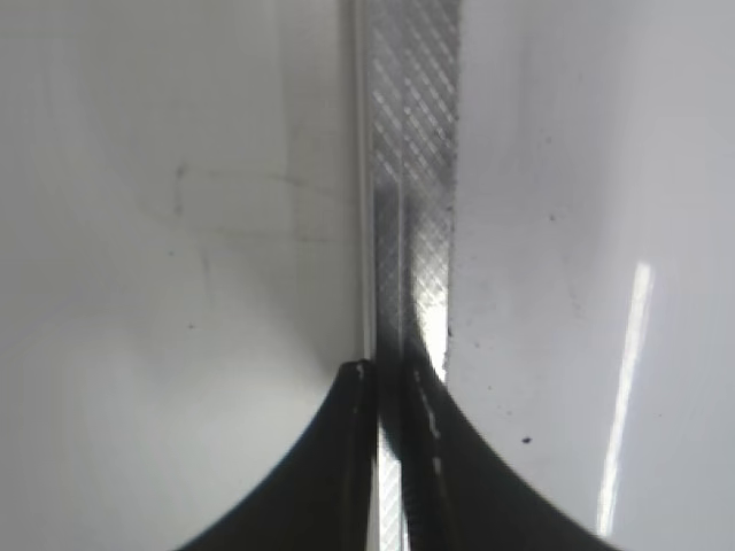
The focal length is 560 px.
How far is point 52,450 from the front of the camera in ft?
0.414

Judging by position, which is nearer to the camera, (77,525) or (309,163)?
(309,163)

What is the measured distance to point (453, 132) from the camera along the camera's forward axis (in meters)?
0.110

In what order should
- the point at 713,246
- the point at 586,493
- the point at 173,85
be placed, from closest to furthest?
the point at 173,85, the point at 713,246, the point at 586,493

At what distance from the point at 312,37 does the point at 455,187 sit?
40mm

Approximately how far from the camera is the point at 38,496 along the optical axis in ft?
0.426

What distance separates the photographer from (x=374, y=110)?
0.351 ft

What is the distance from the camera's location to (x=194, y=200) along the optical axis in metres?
0.111

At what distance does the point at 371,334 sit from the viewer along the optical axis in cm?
12.3

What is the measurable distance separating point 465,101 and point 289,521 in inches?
3.11

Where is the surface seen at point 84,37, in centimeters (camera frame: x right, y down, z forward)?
(-4.9, -3.8, 9.9)

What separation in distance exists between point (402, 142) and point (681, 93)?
5.8 cm

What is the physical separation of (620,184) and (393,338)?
2.28 inches

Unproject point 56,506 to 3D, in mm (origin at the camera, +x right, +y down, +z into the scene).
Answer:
(-72, 58, 131)

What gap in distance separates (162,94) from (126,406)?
0.223 feet

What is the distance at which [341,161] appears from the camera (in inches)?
4.43

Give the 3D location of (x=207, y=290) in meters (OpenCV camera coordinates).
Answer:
(-0.034, 0.007, 0.118)

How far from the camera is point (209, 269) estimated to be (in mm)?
117

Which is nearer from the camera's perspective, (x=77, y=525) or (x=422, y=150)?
(x=422, y=150)

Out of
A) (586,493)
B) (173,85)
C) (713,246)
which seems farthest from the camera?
(586,493)

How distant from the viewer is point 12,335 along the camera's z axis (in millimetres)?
115
